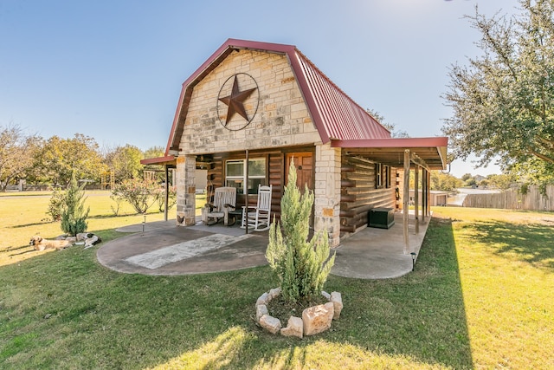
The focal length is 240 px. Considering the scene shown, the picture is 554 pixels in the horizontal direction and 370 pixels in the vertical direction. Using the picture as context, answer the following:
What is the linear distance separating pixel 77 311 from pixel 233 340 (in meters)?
2.25

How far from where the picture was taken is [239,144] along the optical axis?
723cm

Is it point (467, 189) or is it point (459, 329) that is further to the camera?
point (467, 189)

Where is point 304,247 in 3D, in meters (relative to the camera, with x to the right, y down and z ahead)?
(0.33, 0.74, 2.90)

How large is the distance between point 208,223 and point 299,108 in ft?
17.4

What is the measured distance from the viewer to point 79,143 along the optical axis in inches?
1298

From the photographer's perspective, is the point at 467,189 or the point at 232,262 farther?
the point at 467,189

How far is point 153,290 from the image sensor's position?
12.1 feet

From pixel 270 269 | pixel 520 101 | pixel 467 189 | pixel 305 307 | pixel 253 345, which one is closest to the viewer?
pixel 253 345

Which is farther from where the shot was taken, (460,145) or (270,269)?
(460,145)

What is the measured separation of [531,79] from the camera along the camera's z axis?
8.29 m

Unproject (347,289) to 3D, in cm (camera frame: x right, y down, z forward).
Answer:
(106, 158, 365)

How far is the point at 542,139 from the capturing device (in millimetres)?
9266

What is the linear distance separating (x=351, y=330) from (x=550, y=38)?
12998 millimetres

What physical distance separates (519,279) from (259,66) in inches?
288

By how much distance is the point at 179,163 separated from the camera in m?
8.86

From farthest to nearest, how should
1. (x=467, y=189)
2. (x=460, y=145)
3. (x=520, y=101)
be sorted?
(x=467, y=189) > (x=460, y=145) > (x=520, y=101)

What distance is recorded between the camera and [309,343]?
8.14 feet

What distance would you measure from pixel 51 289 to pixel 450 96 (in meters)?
15.2

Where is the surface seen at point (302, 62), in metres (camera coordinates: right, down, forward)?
(0.65, -3.11, 6.20)

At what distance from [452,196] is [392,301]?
30.9 meters

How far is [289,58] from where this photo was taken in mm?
6008

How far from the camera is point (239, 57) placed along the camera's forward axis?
7207mm
